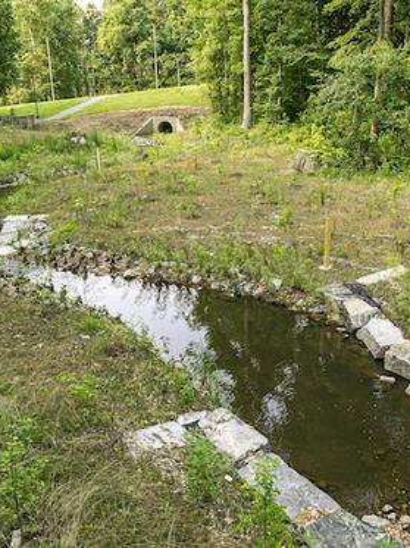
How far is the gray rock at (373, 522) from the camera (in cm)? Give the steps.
Endpoints: (361, 516), (387, 526)
Actual span: about 24.9 cm
Span in the image = sqrt((387 - 361)^2 + (526 - 516)^2) = 28 px
Focal length: about 430 px
Distance from the camera = focal length * actual span / span in the image = 430 * 24.9 / 28 = 382.4 cm
